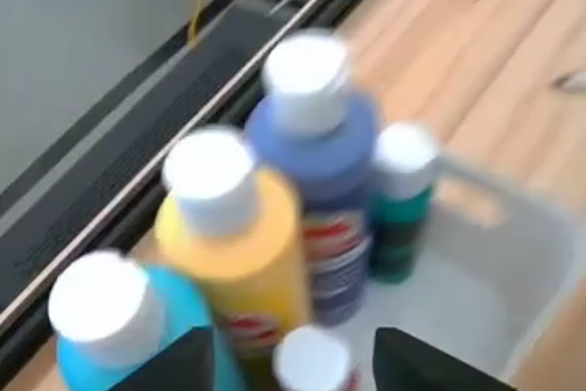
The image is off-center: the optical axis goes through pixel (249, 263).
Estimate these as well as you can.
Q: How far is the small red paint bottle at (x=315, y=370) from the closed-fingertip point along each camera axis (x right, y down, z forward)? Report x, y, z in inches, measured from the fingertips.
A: [0.5, 0.7, 3.1]
